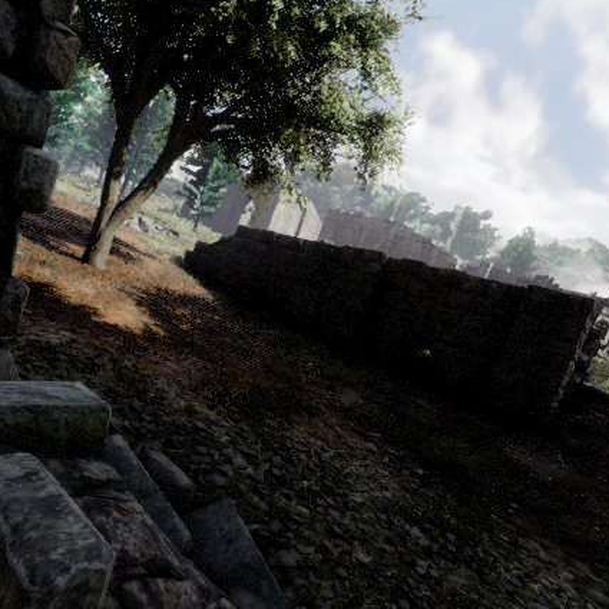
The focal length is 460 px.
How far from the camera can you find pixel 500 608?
13.7 ft

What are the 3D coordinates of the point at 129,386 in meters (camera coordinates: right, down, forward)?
(-2.25, 1.05, 5.58)

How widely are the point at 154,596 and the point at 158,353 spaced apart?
6.08 meters

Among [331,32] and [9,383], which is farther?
[331,32]

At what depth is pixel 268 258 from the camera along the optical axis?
15870mm

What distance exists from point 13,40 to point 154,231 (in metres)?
19.9

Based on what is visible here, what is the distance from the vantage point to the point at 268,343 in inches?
423

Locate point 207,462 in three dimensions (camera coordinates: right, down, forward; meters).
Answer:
(-1.03, 1.65, 4.60)

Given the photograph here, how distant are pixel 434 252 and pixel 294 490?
30904 millimetres

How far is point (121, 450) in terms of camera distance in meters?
3.36

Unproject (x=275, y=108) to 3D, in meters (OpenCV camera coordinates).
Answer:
(-0.73, -4.53, 11.00)

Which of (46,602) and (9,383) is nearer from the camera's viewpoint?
(46,602)

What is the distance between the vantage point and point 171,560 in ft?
5.35

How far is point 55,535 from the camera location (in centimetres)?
98

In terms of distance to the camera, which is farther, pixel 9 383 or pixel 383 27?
pixel 383 27

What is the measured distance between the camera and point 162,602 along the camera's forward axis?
138 cm

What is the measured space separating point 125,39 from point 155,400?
8039 millimetres

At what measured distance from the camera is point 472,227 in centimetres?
7543

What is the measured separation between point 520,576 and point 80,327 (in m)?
6.33

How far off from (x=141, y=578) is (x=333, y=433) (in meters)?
5.60

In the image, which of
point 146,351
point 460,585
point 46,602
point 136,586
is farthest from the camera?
point 146,351

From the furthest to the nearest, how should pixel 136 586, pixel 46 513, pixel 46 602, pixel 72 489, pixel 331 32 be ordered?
pixel 331 32 → pixel 72 489 → pixel 136 586 → pixel 46 513 → pixel 46 602

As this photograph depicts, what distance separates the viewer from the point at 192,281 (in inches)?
579
